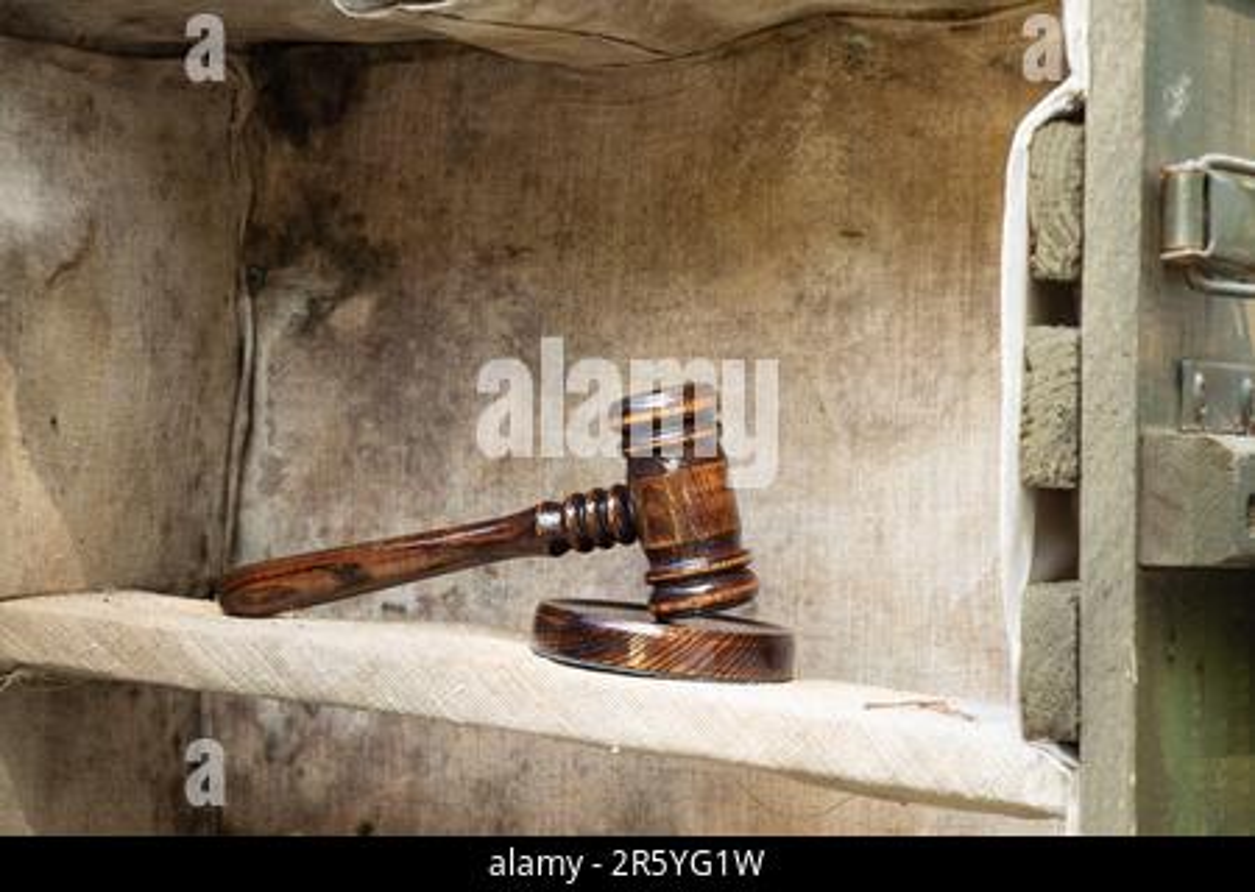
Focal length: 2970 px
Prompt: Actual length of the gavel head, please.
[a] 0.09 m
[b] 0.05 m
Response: a

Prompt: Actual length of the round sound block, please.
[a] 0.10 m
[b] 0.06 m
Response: a

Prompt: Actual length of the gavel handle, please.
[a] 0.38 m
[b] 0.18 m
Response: b

